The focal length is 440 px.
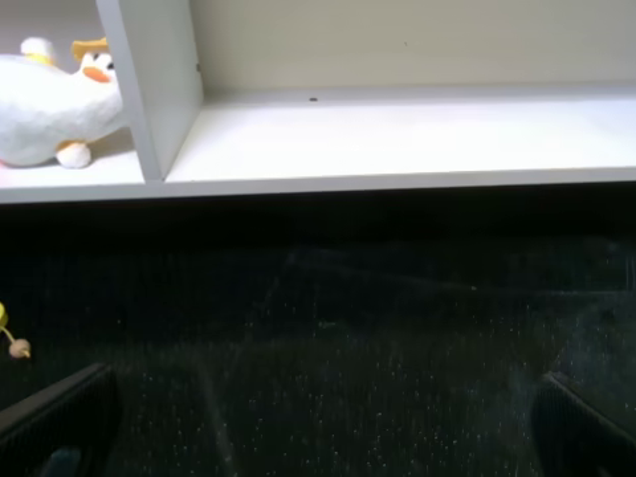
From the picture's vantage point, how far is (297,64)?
17.10 inches

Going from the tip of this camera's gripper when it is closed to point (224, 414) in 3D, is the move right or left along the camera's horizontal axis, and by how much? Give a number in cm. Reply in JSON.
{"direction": "left", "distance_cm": 5.7}

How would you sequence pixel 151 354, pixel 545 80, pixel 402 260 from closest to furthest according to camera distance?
pixel 151 354 → pixel 402 260 → pixel 545 80

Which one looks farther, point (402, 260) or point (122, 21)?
point (402, 260)

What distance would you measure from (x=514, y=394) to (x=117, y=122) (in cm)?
32.1

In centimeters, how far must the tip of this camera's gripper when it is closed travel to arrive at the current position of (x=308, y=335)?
20.9

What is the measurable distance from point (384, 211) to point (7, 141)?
311 mm

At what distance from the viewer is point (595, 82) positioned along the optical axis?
1.494 feet

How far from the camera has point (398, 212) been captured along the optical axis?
0.428 metres

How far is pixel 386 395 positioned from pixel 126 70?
250 mm

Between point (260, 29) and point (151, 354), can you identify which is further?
point (260, 29)

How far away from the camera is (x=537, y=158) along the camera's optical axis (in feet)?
1.039

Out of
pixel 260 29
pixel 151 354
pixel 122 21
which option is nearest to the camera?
pixel 122 21

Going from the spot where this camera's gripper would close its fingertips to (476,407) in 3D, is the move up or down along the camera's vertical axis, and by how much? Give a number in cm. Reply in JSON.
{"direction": "down", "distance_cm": 7.0}

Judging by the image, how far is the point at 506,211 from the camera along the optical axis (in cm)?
42.7

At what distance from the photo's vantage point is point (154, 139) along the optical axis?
0.288 m

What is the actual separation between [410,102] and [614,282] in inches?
9.21

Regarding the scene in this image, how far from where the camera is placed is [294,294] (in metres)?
0.337

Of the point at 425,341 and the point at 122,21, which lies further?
the point at 425,341

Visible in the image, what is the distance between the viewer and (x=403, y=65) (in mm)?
439

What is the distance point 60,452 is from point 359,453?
19.0cm

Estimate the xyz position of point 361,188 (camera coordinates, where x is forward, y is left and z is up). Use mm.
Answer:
(304, -30, 35)

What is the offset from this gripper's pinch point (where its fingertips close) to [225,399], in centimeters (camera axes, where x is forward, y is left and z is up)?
(16.5, 5.8, -6.7)

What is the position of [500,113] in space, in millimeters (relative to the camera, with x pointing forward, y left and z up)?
(392, -166, 114)

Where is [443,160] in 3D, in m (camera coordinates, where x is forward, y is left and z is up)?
(0.315, -0.091, 0.056)

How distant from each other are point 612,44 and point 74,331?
21.91 inches

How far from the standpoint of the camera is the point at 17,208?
44.6cm
